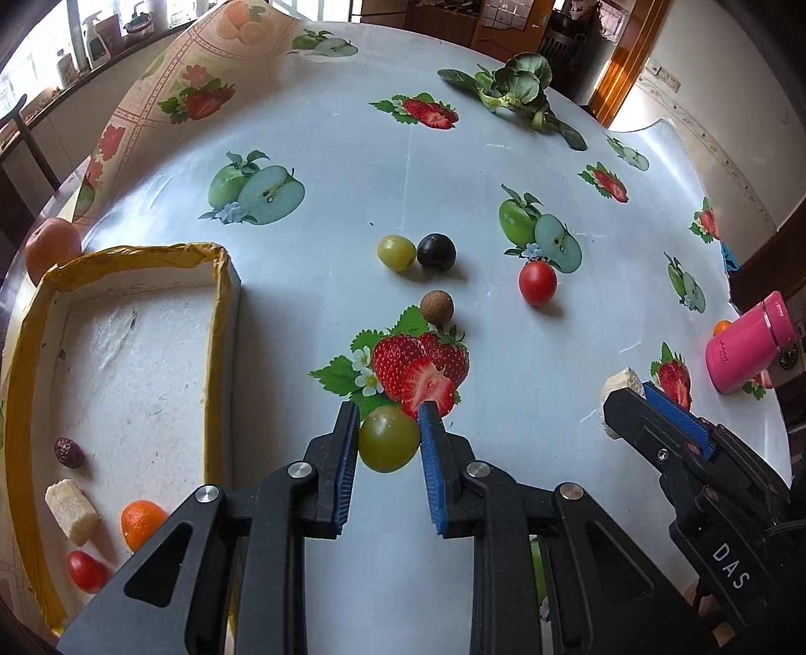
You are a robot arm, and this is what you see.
Q1. If objects in the photo were listed from top to bottom, which of the green grape at pixel 387,435 or the cherry tomato at pixel 538,278 would come earlier?
A1. The cherry tomato

Q2. If a crop box centered on the green grape at pixel 387,435 were slid until it was centered on the cherry tomato at pixel 538,278, would it slide left or right?
A2. Right

Q3. If the cherry tomato at pixel 538,278 were shoved to the left across the picture, would it head toward the edge or the middle?
A3. The middle

Q4. If a point cloud filter discards everything beyond a cutoff distance, which of the cherry tomato at pixel 538,278 or the green grape at pixel 387,435 could survive while the other is cut?
A4. The green grape

